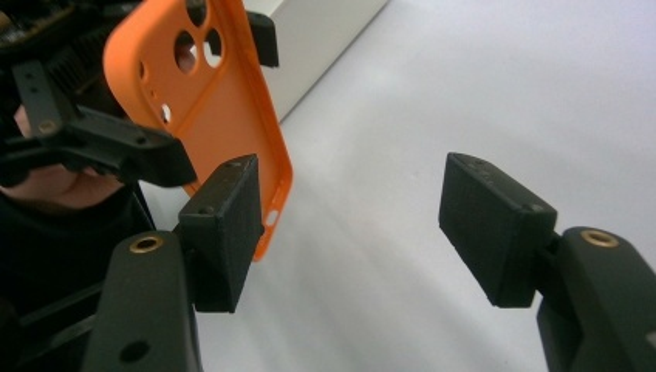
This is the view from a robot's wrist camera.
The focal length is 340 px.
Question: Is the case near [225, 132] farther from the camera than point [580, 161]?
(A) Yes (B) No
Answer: (B)

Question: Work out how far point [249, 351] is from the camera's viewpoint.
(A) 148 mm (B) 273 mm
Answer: (B)

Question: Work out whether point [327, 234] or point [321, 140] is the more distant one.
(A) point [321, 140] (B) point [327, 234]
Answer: (A)

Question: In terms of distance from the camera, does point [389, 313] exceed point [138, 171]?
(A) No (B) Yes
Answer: (B)

